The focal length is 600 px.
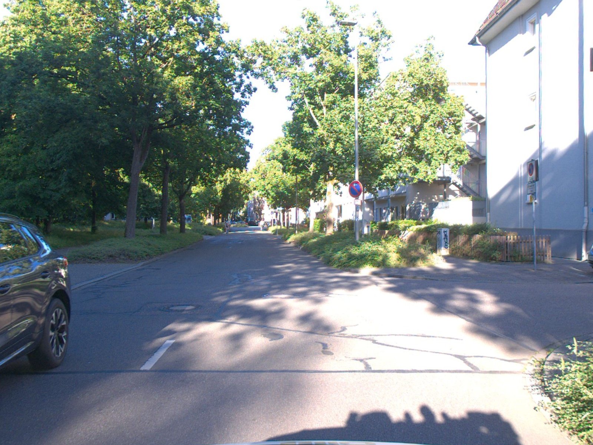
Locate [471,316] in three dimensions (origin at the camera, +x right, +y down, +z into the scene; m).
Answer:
(2.79, 1.42, 9.54)

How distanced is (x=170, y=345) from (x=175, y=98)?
1852 centimetres

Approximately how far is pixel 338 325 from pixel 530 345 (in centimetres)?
265

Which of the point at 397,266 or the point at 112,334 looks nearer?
the point at 112,334

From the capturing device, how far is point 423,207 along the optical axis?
152ft

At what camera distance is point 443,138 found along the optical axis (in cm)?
3246

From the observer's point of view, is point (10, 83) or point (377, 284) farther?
point (10, 83)

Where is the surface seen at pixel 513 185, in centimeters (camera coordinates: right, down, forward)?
(979, -158, 2705)

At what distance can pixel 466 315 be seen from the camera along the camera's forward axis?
947 centimetres

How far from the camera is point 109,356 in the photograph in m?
6.67

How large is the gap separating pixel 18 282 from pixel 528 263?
16318mm

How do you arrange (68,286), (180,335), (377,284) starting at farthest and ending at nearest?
(377,284) → (180,335) → (68,286)

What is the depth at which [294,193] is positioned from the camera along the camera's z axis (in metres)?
57.5

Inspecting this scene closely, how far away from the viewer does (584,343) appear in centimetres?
520

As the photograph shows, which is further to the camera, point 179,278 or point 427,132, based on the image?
point 427,132

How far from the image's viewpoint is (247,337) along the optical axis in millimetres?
7817

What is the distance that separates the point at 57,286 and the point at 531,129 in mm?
23033

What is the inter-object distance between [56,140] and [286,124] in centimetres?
1877

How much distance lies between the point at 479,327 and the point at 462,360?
1956 mm

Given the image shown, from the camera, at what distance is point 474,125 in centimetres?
4654

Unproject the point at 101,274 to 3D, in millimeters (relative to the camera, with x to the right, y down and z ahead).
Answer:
(-5486, 1401, 16880)

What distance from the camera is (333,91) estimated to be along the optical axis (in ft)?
111

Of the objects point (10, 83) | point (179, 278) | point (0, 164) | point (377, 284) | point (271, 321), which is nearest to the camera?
point (271, 321)
